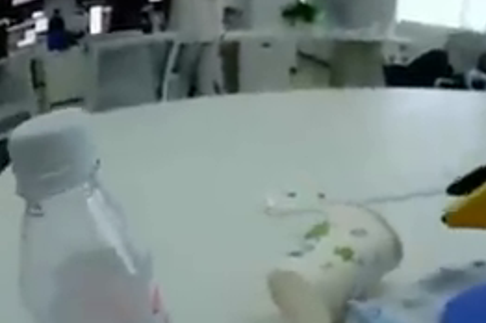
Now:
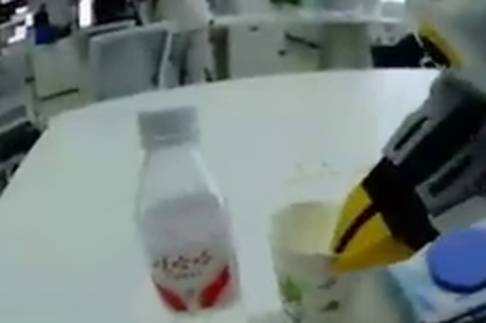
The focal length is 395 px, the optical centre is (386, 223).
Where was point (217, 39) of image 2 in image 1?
[228, 53]
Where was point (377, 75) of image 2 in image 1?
[389, 95]
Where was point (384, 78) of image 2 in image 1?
[396, 99]
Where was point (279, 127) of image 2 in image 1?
[275, 148]
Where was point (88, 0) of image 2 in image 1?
[99, 8]
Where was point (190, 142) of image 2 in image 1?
[84, 186]
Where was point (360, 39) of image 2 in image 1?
[373, 59]
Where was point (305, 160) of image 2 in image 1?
[300, 189]
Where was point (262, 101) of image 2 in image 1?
[261, 118]
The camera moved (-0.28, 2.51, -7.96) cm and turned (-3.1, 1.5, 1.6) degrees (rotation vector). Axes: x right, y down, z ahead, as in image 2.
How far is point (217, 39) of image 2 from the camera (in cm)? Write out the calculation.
In image 1: (228, 53)
Lens distortion: too large to triangulate
Depth by eye: about 270.2 cm
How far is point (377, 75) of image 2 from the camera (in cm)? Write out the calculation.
In image 1: (389, 95)
Lens distortion: too large to triangulate
Depth by eye: about 103.9 cm
